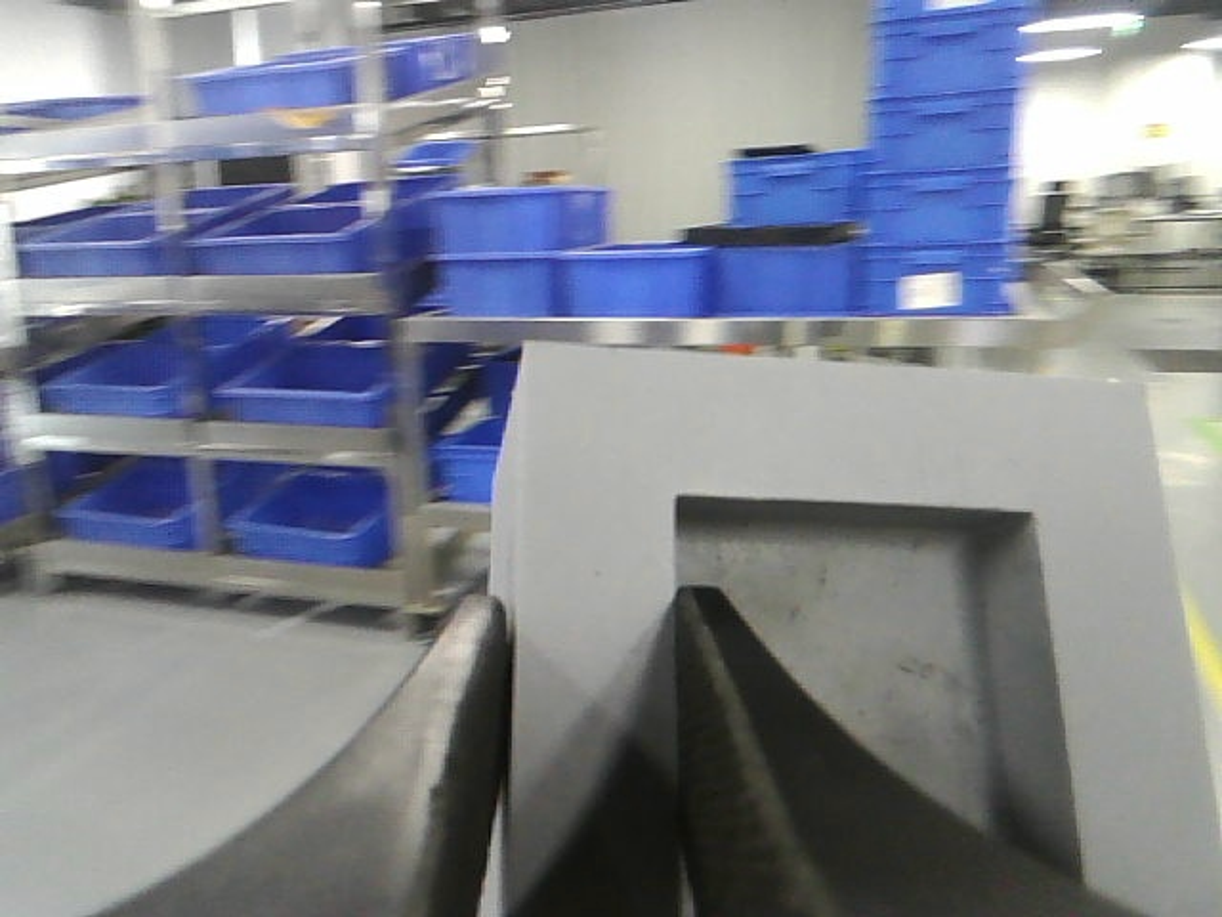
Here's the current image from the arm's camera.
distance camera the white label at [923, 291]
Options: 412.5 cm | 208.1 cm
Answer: 208.1 cm
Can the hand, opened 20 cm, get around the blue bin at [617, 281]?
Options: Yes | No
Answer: Yes
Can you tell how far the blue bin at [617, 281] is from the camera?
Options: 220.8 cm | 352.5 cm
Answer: 220.8 cm
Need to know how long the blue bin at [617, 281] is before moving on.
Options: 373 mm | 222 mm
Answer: 373 mm
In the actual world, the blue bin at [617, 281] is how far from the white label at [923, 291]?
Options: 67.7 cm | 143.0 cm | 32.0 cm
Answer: 67.7 cm
